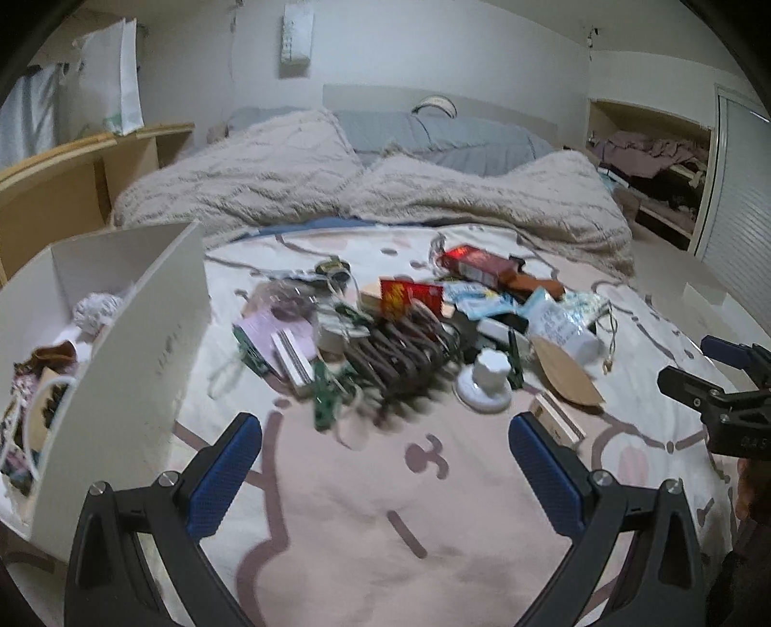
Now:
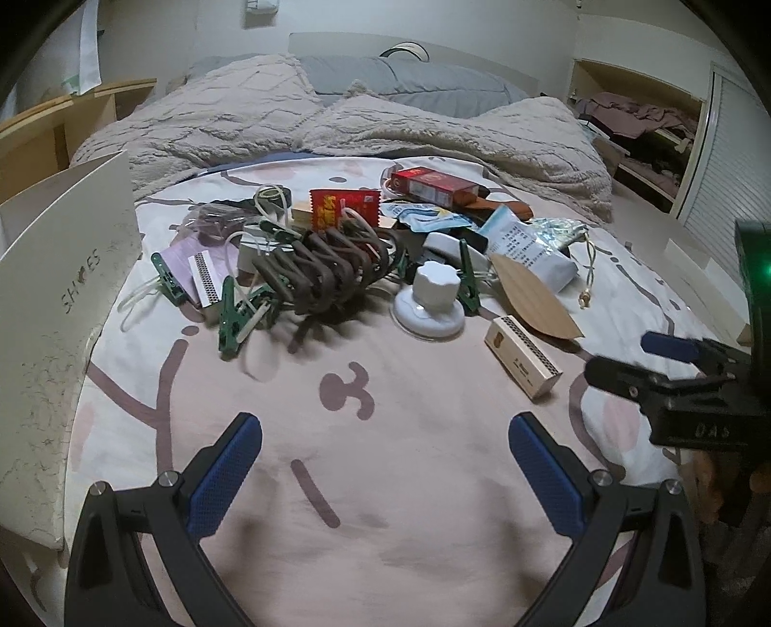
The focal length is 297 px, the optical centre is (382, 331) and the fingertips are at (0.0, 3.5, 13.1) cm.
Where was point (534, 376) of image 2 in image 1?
[565, 440]
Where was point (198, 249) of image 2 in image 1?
[275, 324]
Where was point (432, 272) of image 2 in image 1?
[489, 361]
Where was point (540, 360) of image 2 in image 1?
[569, 426]
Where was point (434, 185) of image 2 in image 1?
[481, 268]
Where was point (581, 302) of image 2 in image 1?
[605, 368]
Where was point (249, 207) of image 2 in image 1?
[320, 286]
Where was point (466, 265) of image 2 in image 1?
[513, 350]
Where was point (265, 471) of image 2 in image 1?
[365, 520]
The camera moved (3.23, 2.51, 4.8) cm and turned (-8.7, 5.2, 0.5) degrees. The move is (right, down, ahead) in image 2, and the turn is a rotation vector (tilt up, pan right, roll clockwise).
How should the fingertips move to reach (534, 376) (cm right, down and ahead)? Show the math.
Same point in image 1: (565, 440)
Lens distortion: too large to triangulate
Estimated depth ~ 15.4 cm
Right of the camera ~ 8.8 cm
Down from the camera ~ 2.6 cm
From the fingertips = (right, down, depth) - fingertips = (8.8, 2.6, 15.4) - (0.0, 3.5, 13.1) = (8.8, -0.9, 2.3) cm
If I closed now, would that point be between the fingertips? no
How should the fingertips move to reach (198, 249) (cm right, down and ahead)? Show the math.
Same point in image 1: (275, 324)
Lens distortion: too large to triangulate
Estimated depth ~ 23.1 cm
Right of the camera ~ -17.1 cm
Down from the camera ~ -7.6 cm
From the fingertips = (right, down, depth) - fingertips = (-17.1, -7.6, 23.1) - (0.0, 3.5, 13.1) = (-17.1, -11.1, 10.0) cm
If I closed now, would that point be between the fingertips? no
